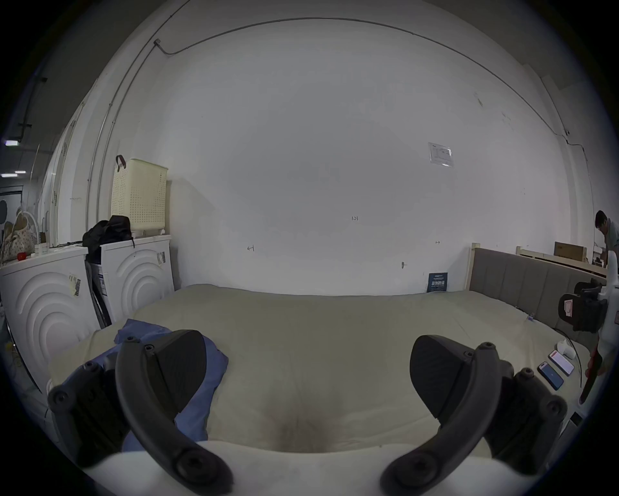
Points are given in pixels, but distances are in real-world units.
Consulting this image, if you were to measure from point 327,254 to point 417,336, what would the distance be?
68.2 cm

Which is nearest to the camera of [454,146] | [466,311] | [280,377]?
[280,377]

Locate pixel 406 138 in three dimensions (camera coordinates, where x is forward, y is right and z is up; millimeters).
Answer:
(989, 660, 756)

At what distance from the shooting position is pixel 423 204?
3.412 feet

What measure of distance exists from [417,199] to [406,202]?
0.295 feet

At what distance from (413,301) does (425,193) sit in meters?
0.699

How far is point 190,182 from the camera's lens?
1.086m

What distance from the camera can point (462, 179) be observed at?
3.263ft

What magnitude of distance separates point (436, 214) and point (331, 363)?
1.131 metres

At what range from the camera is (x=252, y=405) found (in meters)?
0.301

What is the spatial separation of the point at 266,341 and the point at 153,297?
0.854 metres

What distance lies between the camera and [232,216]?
1.101m

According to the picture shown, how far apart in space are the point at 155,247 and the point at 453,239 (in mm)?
2009

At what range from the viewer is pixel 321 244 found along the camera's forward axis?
1095mm

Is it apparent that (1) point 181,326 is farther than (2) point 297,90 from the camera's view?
No

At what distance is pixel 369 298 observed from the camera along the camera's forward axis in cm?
100.4

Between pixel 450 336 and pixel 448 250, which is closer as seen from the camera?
pixel 450 336

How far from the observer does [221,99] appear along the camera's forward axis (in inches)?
38.95

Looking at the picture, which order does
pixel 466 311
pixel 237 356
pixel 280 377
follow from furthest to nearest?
pixel 466 311, pixel 237 356, pixel 280 377

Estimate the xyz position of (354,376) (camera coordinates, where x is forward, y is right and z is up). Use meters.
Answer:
(0.414, 0.121, -0.350)

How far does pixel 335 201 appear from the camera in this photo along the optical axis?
1.063 metres

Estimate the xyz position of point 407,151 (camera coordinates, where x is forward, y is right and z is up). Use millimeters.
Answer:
(1001, 656, 653)
